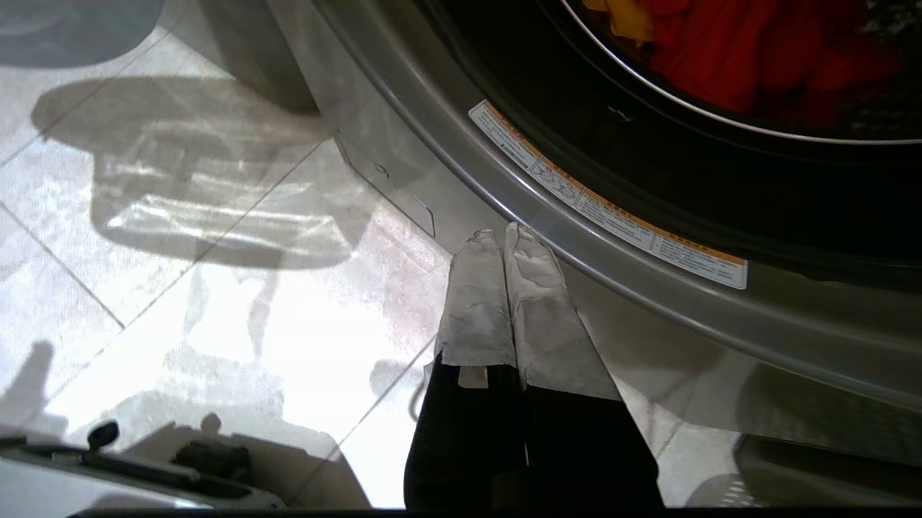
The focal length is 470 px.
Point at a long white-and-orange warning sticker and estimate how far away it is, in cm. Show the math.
Position in the image: (604, 216)
Edge pixels: (469, 117), (745, 288)
Span in the image = √((745 − 469)² + (288 − 117)²) = 325 px
Actual span ≈ 24.7 cm
Depth = focal length × actual span ÷ span in the image = 470 × 24.7 ÷ 325 = 35.7 cm
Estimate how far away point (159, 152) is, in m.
0.716
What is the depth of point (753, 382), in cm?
37.9
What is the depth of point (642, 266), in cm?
36.8
